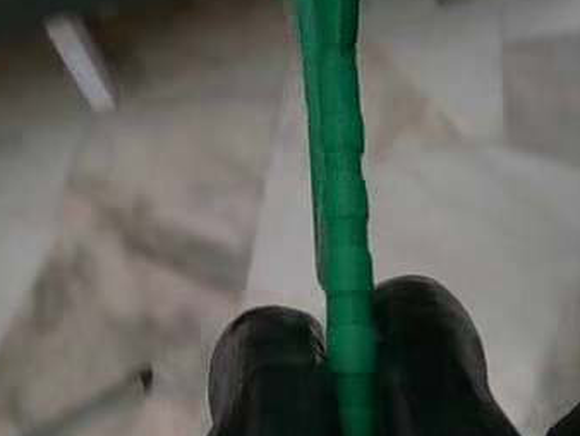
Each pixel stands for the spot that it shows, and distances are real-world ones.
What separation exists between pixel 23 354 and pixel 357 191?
89.1cm

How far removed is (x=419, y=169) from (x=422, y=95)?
129 millimetres

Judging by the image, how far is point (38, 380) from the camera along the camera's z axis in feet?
2.810

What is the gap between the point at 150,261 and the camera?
0.929 metres

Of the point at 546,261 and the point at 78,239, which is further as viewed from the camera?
the point at 78,239

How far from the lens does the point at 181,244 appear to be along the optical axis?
0.935 meters

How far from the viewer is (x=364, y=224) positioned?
0.083 metres

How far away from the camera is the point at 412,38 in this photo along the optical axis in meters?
1.060

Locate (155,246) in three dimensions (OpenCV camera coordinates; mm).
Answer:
(-180, 40, 943)

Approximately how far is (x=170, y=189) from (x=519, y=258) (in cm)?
47.7

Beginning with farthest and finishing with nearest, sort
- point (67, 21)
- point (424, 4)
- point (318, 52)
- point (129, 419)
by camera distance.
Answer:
1. point (424, 4)
2. point (67, 21)
3. point (129, 419)
4. point (318, 52)

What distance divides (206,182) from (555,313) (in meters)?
0.488

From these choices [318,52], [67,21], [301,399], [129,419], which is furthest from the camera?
[67,21]

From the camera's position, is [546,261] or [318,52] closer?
[318,52]

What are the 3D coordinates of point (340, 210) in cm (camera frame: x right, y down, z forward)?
(0.6, -0.1, 8.3)

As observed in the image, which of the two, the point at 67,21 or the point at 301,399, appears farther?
the point at 67,21

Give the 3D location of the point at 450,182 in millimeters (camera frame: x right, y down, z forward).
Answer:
(202, -42, 896)

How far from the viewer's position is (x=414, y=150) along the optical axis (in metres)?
0.938

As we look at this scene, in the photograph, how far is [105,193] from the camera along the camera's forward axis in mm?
1022

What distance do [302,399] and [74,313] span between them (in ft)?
2.917

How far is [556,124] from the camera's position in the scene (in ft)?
2.985

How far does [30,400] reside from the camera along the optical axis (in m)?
0.842

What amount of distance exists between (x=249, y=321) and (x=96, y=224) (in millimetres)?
942
